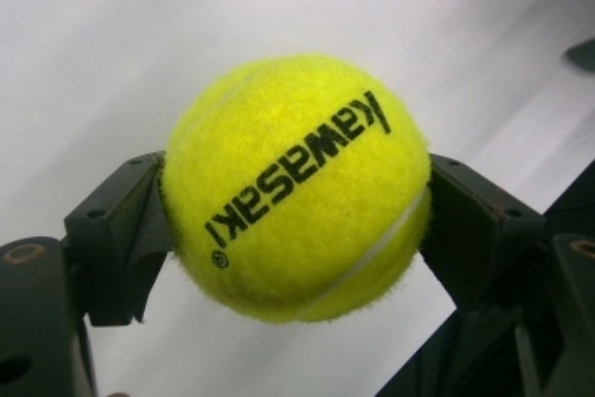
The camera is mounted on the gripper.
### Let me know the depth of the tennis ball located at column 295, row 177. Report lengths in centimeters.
Roughly 7.2 cm.

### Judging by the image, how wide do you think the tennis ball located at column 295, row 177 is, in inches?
roughly 2.5 in

